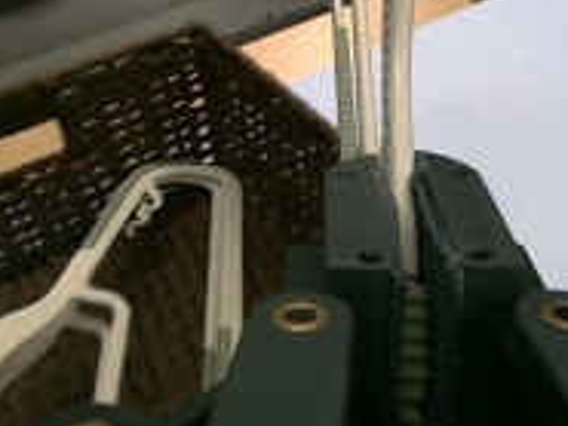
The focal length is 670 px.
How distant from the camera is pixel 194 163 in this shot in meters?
0.430

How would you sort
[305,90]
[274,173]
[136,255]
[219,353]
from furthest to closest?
[305,90]
[136,255]
[274,173]
[219,353]

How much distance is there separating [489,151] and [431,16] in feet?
0.718

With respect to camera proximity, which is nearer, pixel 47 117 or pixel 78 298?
pixel 78 298

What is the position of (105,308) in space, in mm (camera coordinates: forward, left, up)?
(360, 93, -49)

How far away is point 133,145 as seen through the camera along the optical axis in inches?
15.81

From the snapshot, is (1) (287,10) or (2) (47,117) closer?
(2) (47,117)

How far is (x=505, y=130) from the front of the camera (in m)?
0.485

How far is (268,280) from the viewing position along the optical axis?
0.388 m

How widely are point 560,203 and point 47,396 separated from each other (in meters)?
0.328

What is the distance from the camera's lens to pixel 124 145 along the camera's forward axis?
397 mm

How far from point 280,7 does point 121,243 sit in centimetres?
150.1

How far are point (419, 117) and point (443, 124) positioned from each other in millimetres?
19

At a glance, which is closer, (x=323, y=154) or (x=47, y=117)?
(x=323, y=154)

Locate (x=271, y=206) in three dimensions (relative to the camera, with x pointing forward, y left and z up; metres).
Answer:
(0.402, 0.007, 0.004)

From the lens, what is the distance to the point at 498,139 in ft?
1.567

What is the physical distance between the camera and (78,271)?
0.328 meters

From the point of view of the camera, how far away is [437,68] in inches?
21.28

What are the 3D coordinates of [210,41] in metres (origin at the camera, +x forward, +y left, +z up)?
(0.372, 0.041, 0.097)

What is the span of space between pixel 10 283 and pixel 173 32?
0.172 metres

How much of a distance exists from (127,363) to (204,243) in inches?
3.47

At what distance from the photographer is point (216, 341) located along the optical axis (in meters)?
0.350

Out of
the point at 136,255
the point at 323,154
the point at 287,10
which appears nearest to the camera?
the point at 323,154
